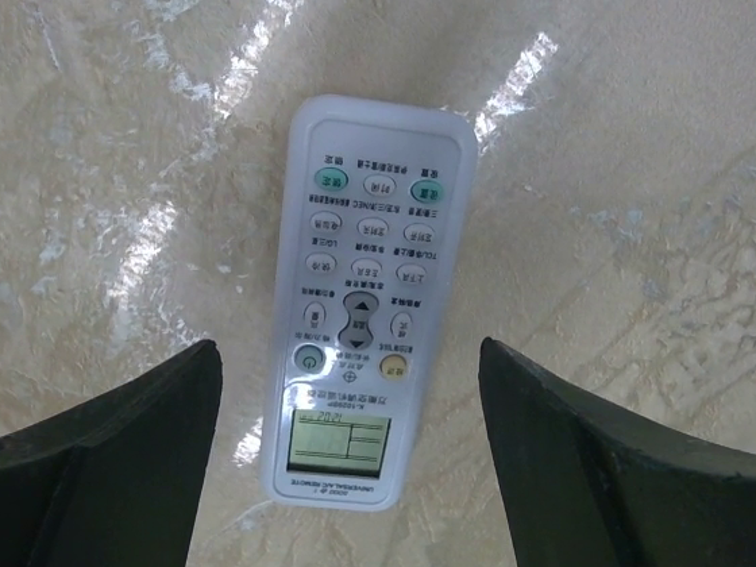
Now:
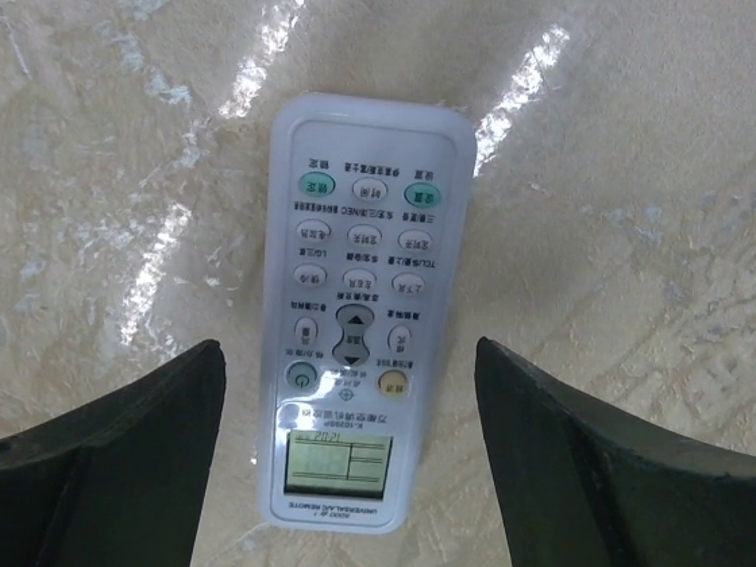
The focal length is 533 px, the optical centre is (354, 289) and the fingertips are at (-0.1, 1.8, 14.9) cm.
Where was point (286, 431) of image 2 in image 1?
[292, 411]
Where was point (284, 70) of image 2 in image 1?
[300, 73]
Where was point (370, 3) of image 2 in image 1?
[383, 13]
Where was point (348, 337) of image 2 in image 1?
[353, 322]
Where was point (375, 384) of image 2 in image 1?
[377, 367]
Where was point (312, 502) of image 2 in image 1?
[313, 480]
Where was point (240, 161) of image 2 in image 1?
[256, 155]
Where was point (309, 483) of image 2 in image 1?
[311, 462]
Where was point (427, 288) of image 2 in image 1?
[428, 278]
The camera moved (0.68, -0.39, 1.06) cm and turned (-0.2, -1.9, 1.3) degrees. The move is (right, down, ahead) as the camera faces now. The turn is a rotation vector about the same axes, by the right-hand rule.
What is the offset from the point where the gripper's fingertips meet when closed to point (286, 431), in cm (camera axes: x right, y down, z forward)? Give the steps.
In image 1: (292, 411)
Lens distortion: small
Without the rotation = (292, 411) rotated by (0.2, 1.9, -1.3) degrees = (313, 410)
Shift in x = 313 - 286 = 27 px
Pixels from centre = 313 - 354 = -41 px
Depth = (focal length × move right - pixels from centre × move ahead) / shift = (533 × 0.68 - (-41) × 1.06) / 27 = (362.44 - (-43.46)) / 27 = 405.9 / 27 = 15.0 cm
Right of the camera = (x - centre x) × depth / focal length = (286 - 354) × 15.0 / 533 = -1.9 cm
Down from the camera = (y - centre y) × depth / focal length = (431 - 289) × 15.0 / 533 = 4.0 cm
From the fingertips = (right, down, depth) - fingertips = (-1.9, 4.0, 15.0) - (-0.1, 1.8, 14.9) = (-1.8, 2.2, 0.1) cm
Is that point where the fingertips would close? maybe
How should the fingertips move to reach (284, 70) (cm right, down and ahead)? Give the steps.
In image 1: (300, 73)
Lens distortion: small
Without the rotation = (300, 73) rotated by (0.2, 1.9, -1.3) degrees = (313, 73)
Shift in x = 313 - 284 = 29 px
Pixels from centre = 313 - 354 = -41 px
Depth = (focal length × move right - pixels from centre × move ahead) / shift = (533 × 0.68 - (-41) × 1.06) / 29 = (362.44 - (-43.46)) / 29 = 405.9 / 29 = 14.0 cm
Right of the camera = (x - centre x) × depth / focal length = (284 - 354) × 14.0 / 533 = -1.8 cm
Down from the camera = (y - centre y) × depth / focal length = (70 - 289) × 14.0 / 533 = -5.8 cm
From the fingertips = (right, down, depth) - fingertips = (-1.8, -5.8, 14.0) - (-0.1, 1.8, 14.9) = (-1.7, -7.6, -0.9) cm
Is that point where the fingertips would close? no
